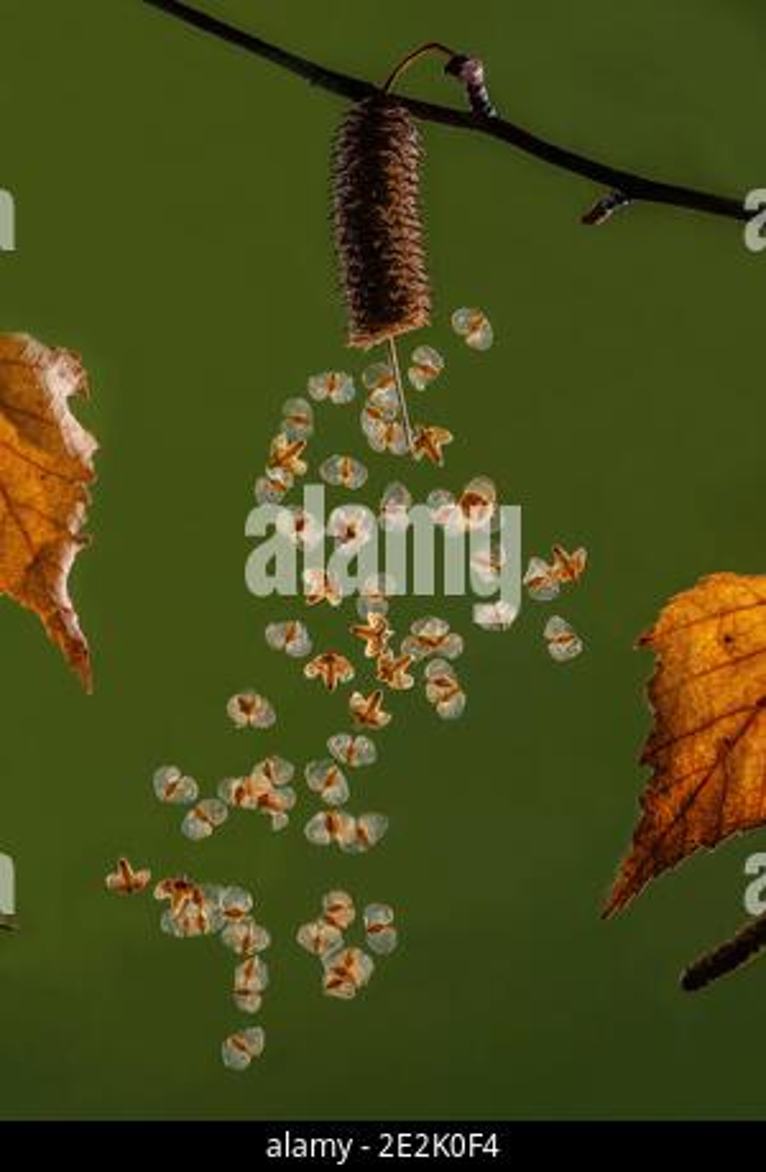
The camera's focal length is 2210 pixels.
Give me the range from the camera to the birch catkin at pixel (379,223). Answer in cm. Approximately 20.7 centimeters.
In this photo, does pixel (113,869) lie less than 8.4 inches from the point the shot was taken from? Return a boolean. False
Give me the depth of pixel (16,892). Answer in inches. That's 12.2 inches.
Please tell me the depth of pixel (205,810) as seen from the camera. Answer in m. I'd say 0.307 meters.
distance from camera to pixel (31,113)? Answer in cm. It's 30.9 centimeters away.
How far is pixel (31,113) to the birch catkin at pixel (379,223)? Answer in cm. That's roughly 11.7 centimeters.
